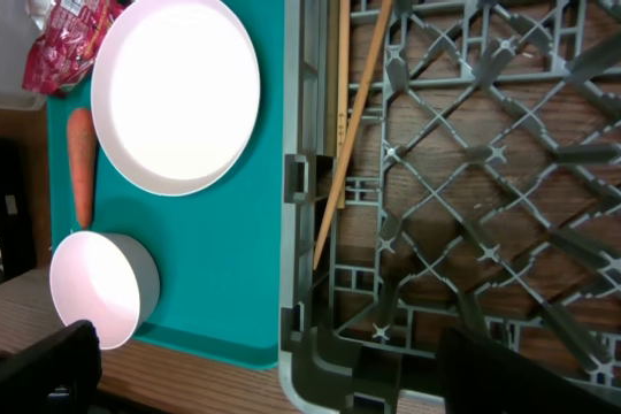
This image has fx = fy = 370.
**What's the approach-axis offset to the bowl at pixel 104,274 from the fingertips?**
27.2 cm

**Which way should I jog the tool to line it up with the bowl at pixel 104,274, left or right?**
left

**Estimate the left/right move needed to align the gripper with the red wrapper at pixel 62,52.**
21.7 cm left

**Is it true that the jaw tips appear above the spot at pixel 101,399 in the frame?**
yes

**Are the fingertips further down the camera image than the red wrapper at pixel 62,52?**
yes

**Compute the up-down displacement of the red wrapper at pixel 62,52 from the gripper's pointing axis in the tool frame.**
5.6 cm up

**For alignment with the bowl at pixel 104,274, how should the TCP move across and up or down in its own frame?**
18.5 cm left, 17.1 cm down

